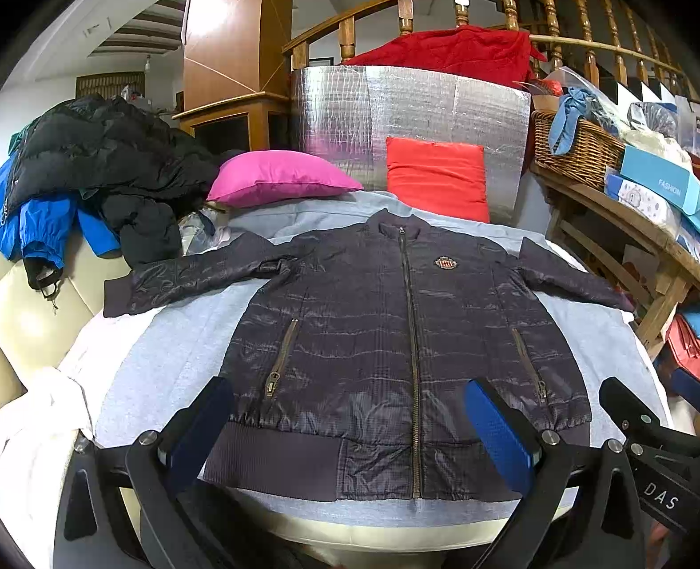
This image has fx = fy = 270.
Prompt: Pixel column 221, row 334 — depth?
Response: About 387 millimetres

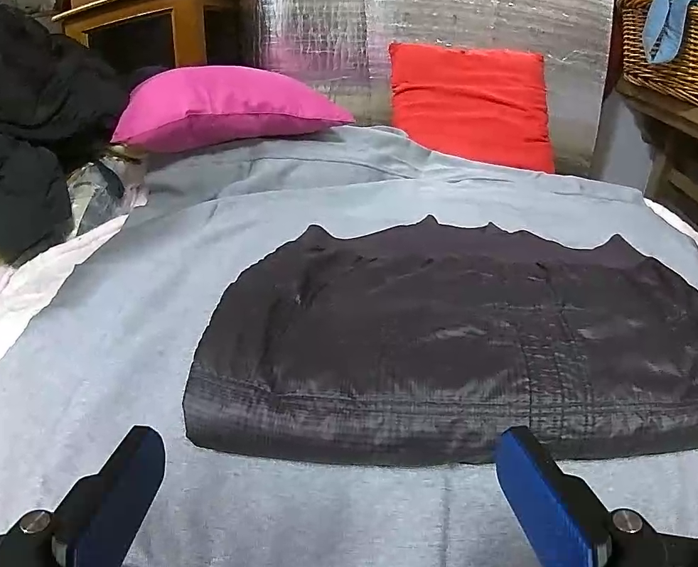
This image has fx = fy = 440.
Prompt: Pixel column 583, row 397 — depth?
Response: About 273 millimetres

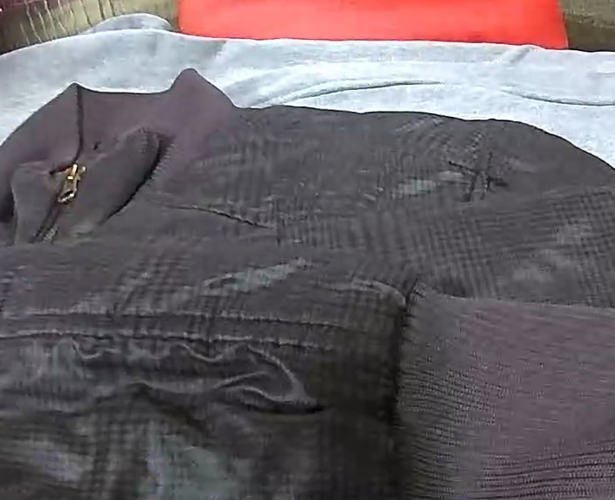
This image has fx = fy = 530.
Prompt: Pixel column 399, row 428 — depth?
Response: About 112 millimetres

